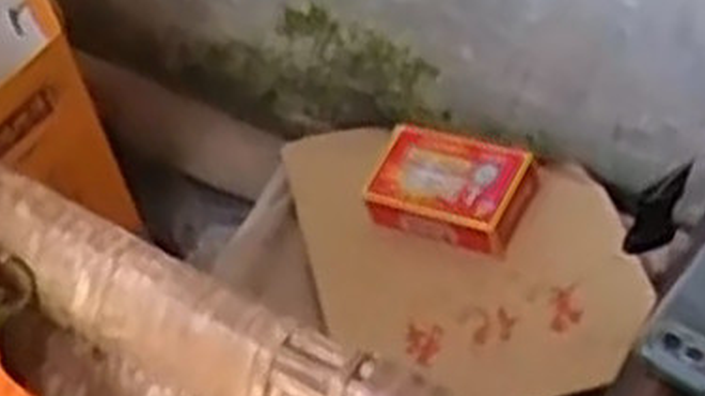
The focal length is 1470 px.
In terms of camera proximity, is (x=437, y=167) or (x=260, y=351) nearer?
(x=260, y=351)

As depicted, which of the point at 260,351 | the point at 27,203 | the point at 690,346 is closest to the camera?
the point at 260,351

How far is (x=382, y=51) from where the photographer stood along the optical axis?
998 millimetres

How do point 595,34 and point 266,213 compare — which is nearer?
point 595,34

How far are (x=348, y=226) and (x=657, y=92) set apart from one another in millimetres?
213

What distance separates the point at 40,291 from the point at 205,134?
0.52 meters

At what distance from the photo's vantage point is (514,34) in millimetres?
935

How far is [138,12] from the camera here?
1071mm

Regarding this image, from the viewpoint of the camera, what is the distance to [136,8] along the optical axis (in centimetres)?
106.7

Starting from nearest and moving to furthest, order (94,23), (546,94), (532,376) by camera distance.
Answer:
(532,376), (546,94), (94,23)

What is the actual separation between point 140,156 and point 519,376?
364mm

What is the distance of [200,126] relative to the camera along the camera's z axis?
1.05m

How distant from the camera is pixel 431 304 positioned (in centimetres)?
91.1

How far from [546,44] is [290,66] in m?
0.20

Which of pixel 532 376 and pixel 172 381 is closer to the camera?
pixel 172 381

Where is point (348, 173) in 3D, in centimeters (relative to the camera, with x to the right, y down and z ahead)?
(-0.3, -1.6, 97.2)

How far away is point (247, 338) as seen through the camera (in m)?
0.49

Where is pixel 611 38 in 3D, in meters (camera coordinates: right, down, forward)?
(0.159, -0.098, 0.901)

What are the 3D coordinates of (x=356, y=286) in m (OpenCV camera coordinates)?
(0.002, 0.055, 0.928)

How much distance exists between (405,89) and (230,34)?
0.437 ft

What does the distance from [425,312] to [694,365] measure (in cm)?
28.6

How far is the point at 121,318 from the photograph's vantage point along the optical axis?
0.52 meters

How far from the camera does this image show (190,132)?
1057mm
